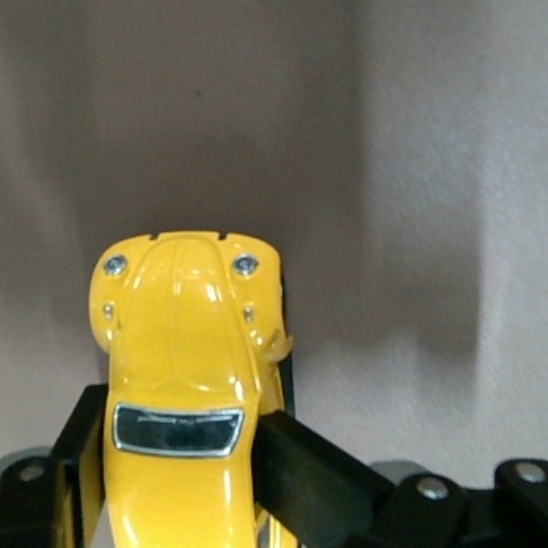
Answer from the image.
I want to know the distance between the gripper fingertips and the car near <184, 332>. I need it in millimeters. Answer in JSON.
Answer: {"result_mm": 43}
